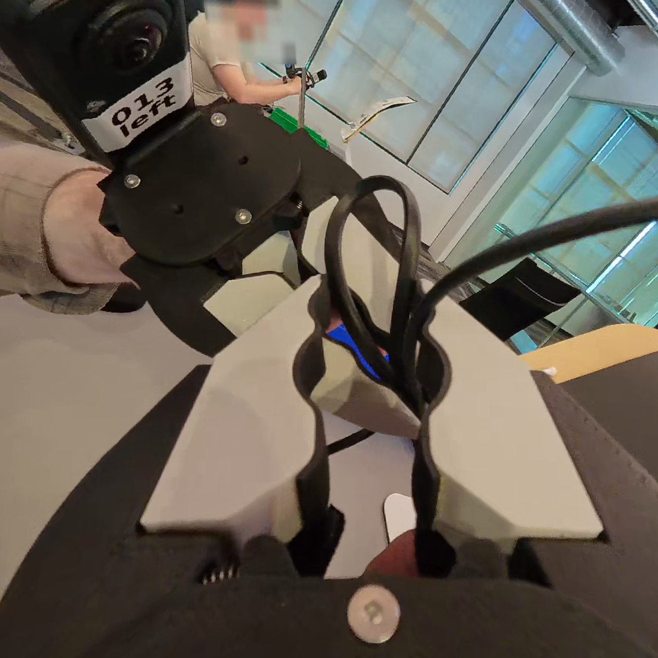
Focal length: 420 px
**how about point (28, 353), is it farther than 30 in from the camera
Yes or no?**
No

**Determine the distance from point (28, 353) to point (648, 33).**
219.1 in

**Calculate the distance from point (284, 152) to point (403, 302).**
3.1 in

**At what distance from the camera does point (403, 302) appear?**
5.2 in

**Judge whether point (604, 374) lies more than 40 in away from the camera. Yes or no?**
No

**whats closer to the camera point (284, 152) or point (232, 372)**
Point (232, 372)

